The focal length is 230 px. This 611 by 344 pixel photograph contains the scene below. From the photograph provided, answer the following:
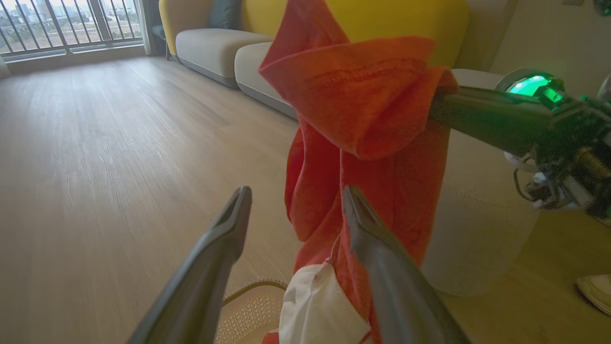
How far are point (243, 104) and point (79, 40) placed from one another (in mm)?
2750

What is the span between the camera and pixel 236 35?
190.2cm

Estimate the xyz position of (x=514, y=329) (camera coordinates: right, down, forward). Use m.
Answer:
(0.505, 0.393, 0.521)

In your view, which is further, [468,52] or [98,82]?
[98,82]

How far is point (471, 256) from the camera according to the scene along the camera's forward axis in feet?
1.400

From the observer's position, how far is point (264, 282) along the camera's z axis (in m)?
0.459

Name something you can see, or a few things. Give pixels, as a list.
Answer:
- red garment [362, 129]
- shoe [594, 289]

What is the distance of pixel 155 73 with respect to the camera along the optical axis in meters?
2.264

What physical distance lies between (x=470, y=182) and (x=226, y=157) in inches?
37.59

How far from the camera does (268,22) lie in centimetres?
200.6

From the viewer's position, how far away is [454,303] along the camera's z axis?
1.870 ft

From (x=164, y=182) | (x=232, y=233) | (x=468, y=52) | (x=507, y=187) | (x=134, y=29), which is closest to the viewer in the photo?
(x=232, y=233)

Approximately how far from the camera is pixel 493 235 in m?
0.398

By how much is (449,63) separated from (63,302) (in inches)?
77.73

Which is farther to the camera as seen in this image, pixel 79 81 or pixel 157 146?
pixel 79 81

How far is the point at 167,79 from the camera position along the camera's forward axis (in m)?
2.111

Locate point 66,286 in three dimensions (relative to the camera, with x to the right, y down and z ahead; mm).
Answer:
(-629, 326, 588)

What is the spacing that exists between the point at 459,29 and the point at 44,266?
6.847ft
